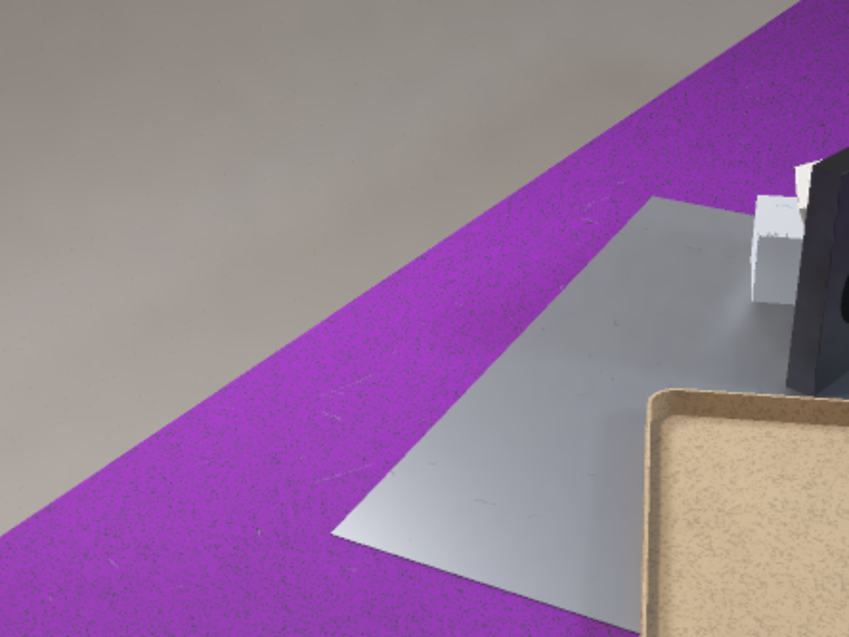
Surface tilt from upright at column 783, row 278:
0 degrees
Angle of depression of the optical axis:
29 degrees
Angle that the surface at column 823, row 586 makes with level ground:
0 degrees
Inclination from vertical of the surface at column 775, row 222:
90 degrees
